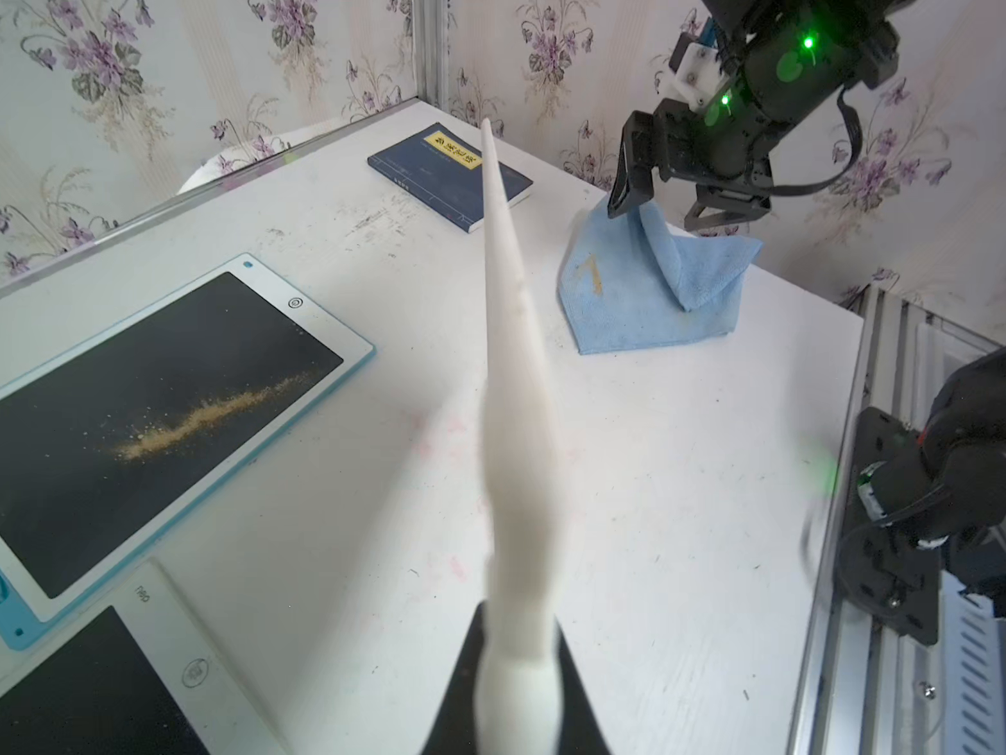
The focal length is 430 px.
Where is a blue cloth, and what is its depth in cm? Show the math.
Pixel: (650, 289)
Edges: (566, 261), (736, 317)
Span in pixels = √((736 - 566)² + (317 - 261)²) = 179 px
Real span ≈ 20.5 cm
Depth = focal length · real span / span in pixels = 430 · 20.5 / 179 = 49.2 cm
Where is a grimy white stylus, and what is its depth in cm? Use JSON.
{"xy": [518, 696], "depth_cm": 6.8}
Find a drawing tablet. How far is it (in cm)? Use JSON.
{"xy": [64, 468], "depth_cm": 30.7}
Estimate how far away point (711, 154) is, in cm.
34.1
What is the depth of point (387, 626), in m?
0.283
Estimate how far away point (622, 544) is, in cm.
33.7
